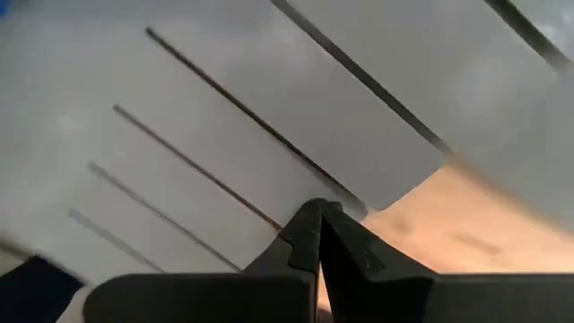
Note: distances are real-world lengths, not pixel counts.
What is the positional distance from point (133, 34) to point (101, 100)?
0.098 feet

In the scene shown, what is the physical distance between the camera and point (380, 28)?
83 mm

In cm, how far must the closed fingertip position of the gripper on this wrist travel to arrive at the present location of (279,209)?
1.8

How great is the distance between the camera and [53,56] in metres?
0.104

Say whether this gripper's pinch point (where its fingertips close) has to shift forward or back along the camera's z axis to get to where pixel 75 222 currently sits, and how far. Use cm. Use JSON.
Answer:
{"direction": "forward", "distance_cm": 3.0}

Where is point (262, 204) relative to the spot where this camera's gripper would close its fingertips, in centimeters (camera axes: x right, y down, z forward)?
(-2.3, -0.2, 0.8)

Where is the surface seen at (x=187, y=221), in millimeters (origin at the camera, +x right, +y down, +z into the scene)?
(-46, 26, 127)

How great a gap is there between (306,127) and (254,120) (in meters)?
0.019

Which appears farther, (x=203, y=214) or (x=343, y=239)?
(x=203, y=214)

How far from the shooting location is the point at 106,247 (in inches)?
5.60

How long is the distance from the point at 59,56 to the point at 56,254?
0.347 ft

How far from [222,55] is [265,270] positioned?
0.229 feet

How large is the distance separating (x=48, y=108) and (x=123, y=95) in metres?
0.035

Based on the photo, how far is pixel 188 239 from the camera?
0.431ft

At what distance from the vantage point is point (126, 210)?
130mm

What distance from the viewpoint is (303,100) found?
9.7cm

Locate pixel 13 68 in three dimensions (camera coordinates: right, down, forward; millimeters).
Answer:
(-105, -35, 108)

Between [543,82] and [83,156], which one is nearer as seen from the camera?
[543,82]

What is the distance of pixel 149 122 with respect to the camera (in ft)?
0.362

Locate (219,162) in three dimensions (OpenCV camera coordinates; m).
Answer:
(-0.028, 0.000, 0.113)

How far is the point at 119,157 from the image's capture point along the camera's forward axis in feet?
0.391

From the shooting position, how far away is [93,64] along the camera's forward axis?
0.103 meters

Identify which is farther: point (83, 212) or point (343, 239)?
point (83, 212)

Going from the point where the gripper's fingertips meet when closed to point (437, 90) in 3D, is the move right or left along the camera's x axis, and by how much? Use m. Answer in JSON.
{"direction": "right", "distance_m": 0.033}

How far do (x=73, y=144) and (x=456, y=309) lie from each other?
0.468 ft
